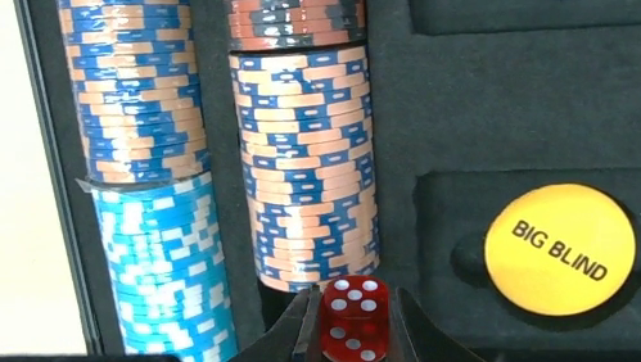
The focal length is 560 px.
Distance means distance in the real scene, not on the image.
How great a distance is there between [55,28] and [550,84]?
0.146 meters

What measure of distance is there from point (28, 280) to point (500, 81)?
0.235 metres

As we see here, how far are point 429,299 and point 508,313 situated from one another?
0.089 feet

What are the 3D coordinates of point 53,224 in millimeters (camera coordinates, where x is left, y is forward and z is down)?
(119, 260, 19)

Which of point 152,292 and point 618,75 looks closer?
point 618,75

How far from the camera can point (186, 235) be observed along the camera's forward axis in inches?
6.89

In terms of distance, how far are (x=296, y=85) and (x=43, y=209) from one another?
167mm

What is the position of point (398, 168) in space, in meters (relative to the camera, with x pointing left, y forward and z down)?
(-0.023, 0.164, -0.004)

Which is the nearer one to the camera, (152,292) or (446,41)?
(446,41)

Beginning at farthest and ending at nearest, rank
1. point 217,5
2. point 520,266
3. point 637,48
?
point 520,266 > point 217,5 > point 637,48

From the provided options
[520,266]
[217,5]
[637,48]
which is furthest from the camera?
[520,266]

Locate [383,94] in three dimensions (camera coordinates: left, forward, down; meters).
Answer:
(-0.018, 0.159, -0.025)

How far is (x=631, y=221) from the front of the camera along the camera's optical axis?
17.1 cm

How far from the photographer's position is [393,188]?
6.55 inches

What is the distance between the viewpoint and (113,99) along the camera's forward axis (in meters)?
0.160

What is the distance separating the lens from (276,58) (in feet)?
0.475

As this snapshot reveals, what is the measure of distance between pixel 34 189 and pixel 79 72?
0.385ft

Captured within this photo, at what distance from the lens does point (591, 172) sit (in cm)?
16.5

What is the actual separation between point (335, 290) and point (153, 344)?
0.072 metres

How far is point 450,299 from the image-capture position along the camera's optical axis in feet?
0.613

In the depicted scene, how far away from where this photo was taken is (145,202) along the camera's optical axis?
168 mm

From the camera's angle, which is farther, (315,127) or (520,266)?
(520,266)

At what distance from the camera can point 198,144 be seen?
0.565ft
